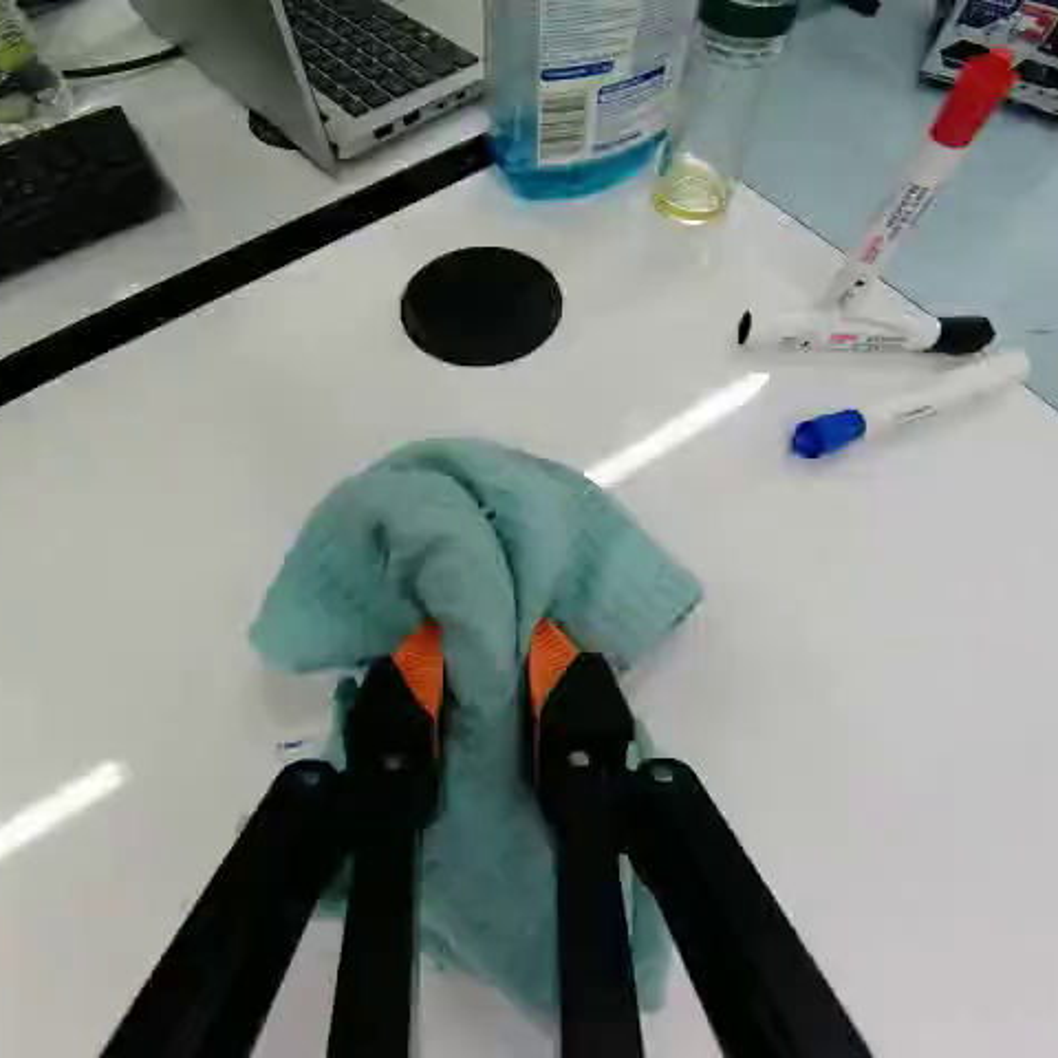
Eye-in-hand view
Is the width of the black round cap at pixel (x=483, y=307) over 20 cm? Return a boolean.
false

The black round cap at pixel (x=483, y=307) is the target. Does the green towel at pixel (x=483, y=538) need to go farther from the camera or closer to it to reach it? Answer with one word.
farther

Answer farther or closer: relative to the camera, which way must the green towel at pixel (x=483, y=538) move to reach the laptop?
farther

